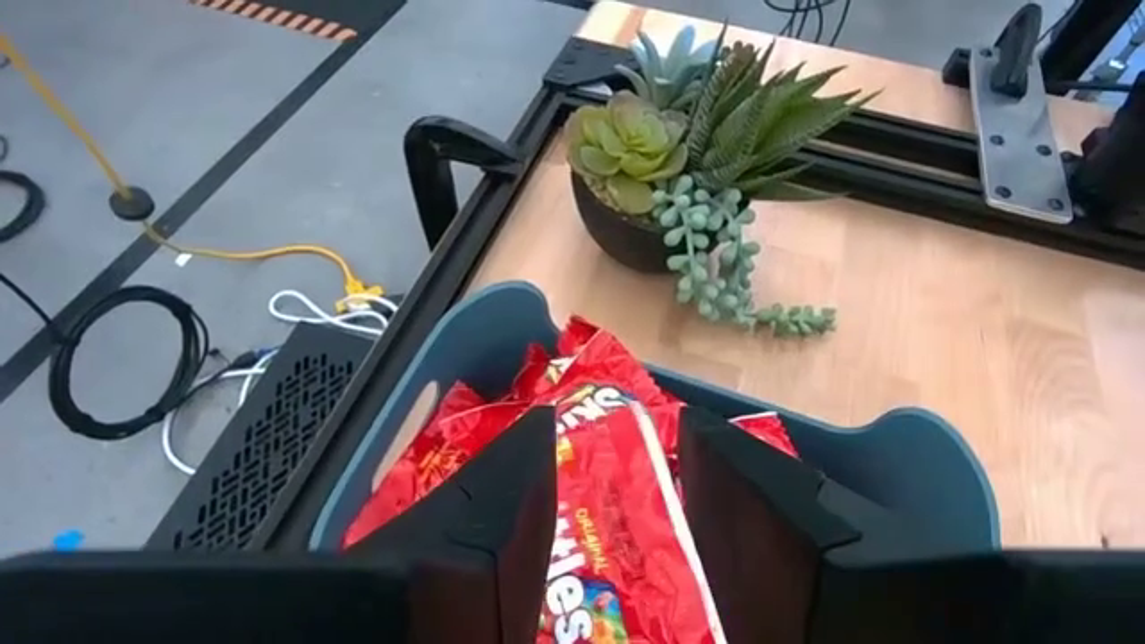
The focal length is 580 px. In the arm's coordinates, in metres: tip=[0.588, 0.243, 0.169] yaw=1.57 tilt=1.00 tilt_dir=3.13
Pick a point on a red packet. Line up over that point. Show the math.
Red packet: at (600, 519)
Spot straight below the gripper: (611, 536)
Error right in the image: about -0.003 m
Error up in the image: about 0.005 m
Image right, in the arm's axes = (cos(yaw), sin(yaw)) = (cos(1.57), sin(1.57)) = (0.001, 1.000)
Image up, in the arm's axes = (-sin(yaw), cos(yaw)) = (-1.000, 0.001)
Move = error right * image right + error up * image up = -0.003 * (0.001, 1.000) + 0.005 * (-1.000, 0.001) = (-0.005, -0.003) m
Target = tip + move = (0.588, 0.243) + (-0.005, -0.003) = (0.583, 0.240) m
Length of the move = sqrt((-0.005)^2 + (-0.003)^2) = 0.006 m
Already lined up (within 0.02 m)? 0.006 < 0.02, so yes
